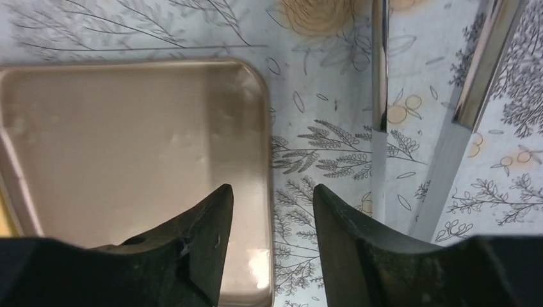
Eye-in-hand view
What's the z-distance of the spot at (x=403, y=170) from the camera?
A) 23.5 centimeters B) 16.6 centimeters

B

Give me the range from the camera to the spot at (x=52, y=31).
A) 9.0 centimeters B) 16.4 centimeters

B

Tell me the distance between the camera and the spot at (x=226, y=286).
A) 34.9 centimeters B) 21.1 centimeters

B

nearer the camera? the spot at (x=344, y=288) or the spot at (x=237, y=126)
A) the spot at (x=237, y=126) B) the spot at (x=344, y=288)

B

